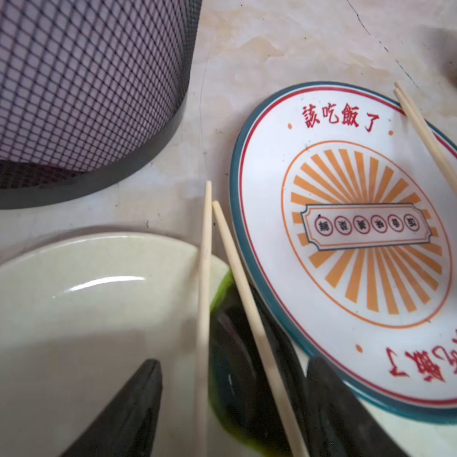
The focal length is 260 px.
Question: you're the gripper. is the cream plate at (40, 317) less than 4 cm from your fingertips? Reply YES or NO.
Answer: NO

Question: Am I, at my fingertips, closer than 20 cm to the white sunburst plate at (235, 190)? Reply YES or NO.
Answer: YES

